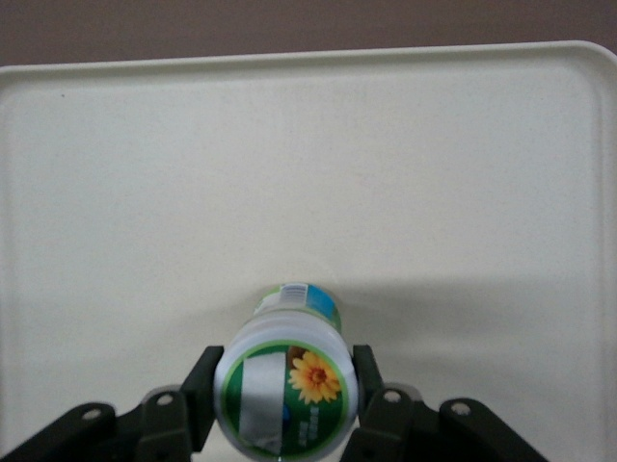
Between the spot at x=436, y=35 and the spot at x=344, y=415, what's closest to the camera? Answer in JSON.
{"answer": "spot at x=344, y=415"}
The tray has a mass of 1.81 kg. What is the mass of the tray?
1.81 kg
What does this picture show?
A black two-fingered gripper holds a small white container with a green flower label over a cream tray on a brown surface.
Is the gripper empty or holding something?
holding something
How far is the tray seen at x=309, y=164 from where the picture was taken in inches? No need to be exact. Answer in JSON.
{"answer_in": 9}
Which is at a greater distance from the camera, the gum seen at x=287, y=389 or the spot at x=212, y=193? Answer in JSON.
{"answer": "spot at x=212, y=193"}
